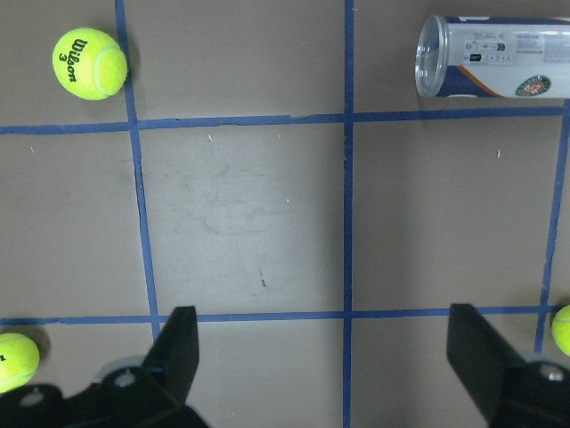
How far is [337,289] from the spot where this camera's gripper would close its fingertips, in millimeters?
356

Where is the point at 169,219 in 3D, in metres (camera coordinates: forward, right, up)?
(0.489, -0.144, -0.008)

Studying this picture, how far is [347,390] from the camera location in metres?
0.542

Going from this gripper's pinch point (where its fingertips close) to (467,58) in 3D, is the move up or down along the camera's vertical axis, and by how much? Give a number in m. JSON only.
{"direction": "up", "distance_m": 0.177}

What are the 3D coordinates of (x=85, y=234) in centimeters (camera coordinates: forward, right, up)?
(49.4, -24.5, -2.5)

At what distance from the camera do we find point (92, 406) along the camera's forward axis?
0.095 m

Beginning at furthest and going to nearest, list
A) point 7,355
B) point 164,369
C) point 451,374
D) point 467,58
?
point 451,374 → point 7,355 → point 467,58 → point 164,369

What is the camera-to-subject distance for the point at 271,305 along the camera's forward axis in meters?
0.514

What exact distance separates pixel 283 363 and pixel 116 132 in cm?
34.4

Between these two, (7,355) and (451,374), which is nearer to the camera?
(7,355)

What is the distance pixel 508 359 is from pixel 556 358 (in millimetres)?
525

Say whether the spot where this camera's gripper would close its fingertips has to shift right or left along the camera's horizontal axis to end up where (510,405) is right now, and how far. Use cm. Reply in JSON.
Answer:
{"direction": "right", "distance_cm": 3.1}

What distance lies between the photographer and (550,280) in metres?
0.503

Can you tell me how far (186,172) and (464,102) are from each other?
12.54 inches

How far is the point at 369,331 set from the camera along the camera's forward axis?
0.521 meters

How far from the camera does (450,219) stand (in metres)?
0.486

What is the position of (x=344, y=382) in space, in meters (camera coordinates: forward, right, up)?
(0.539, 0.067, -0.219)

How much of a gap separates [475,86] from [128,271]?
43.1 cm

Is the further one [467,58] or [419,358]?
[419,358]

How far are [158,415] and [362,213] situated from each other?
1.381 ft

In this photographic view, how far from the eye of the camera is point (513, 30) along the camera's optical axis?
37.3cm

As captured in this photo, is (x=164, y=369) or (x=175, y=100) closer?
(x=164, y=369)

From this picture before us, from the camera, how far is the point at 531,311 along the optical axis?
1.683 feet

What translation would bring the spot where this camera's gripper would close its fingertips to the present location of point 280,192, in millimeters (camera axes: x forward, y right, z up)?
(321, -25, 62)

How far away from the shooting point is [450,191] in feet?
1.570

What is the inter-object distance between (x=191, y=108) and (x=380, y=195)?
0.769 feet

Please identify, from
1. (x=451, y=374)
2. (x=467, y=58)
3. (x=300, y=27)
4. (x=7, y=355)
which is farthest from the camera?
(x=451, y=374)
